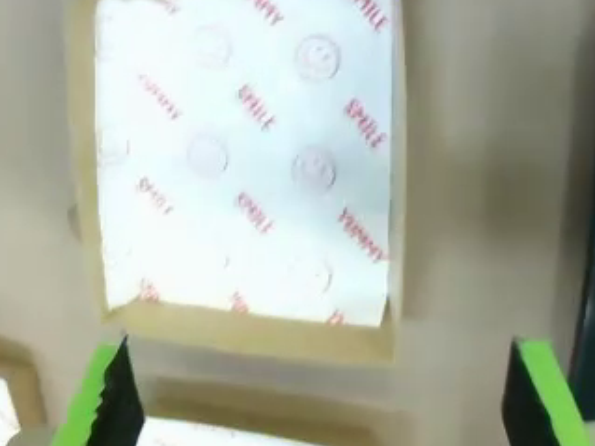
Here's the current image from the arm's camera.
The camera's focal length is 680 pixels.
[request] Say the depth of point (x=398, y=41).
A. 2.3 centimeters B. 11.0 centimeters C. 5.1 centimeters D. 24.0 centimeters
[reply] D
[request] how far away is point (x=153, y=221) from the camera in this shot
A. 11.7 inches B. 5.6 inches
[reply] A
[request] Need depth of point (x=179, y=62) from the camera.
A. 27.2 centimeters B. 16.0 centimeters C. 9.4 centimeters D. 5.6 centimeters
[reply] A
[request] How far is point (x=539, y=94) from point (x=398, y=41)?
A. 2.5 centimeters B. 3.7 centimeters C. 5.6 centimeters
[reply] C
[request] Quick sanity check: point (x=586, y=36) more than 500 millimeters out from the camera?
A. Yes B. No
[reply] B
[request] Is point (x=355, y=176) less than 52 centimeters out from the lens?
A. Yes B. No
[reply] A
